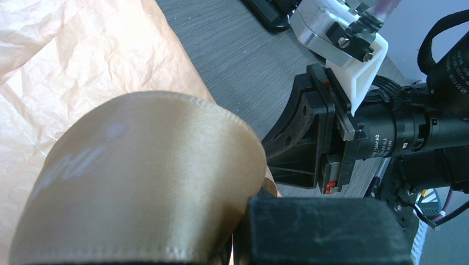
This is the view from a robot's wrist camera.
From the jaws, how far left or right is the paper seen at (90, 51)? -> Left 10.8cm
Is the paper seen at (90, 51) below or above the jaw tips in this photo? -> Above
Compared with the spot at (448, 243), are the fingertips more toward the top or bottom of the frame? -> Top
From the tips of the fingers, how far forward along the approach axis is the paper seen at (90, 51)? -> 8.5cm
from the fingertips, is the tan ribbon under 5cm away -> No
